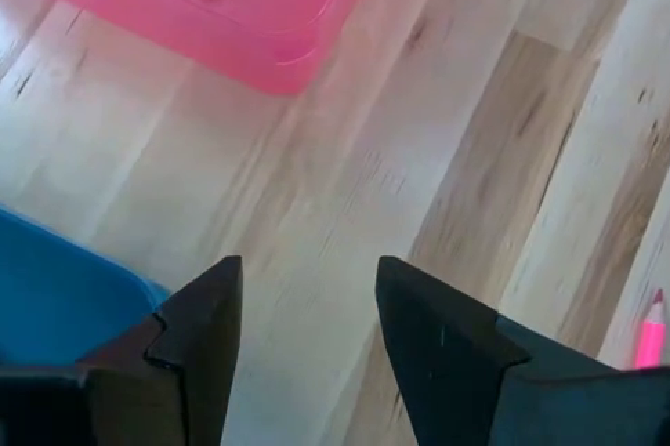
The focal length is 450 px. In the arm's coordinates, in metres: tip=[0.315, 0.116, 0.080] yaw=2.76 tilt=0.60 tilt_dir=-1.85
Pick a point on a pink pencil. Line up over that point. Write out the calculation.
Pink pencil: pixel (652, 337)
Spot straight below the gripper: (315, 295)
Error right in the picture ≈ 0.141 m
Error up in the picture ≈ -0.018 m
Picture right, in the arm's axes = (cos(yaw), sin(yaw)) = (cos(2.76), sin(2.76)) = (-0.928, 0.372)
Picture up, in the arm's axes = (-sin(yaw), cos(yaw)) = (-0.372, -0.928)
Move = error right × picture right + error up × picture up = 0.141 × (-0.928, 0.372) + (-0.018) × (-0.372, -0.928) = (-0.124, 0.069) m
New position = tip + move = (0.315, 0.116) + (-0.124, 0.069) = (0.191, 0.185) m
Length of the move = √((-0.124)² + 0.069²) = 0.142 m
Lined up before moving (within 0.02 m)? 0.142 ≥ 0.02, so no
